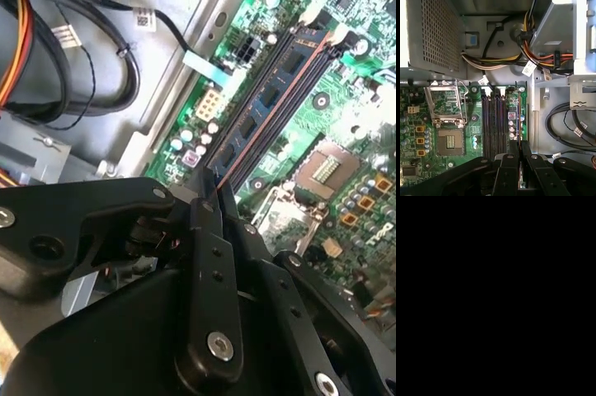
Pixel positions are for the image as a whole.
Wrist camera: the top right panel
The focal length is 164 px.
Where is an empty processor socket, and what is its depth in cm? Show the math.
Location: (449, 140)
Opposite edges: (437, 142), (463, 142)
Span in the image = 463 - 437 = 26 px
Real span ≈ 3.9 cm
Distance from the camera = focal length · real span / span in the image = 164 · 3.9 / 26 = 24.6 cm
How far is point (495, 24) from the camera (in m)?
0.25
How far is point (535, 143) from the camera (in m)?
0.27
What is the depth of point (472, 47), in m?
0.25
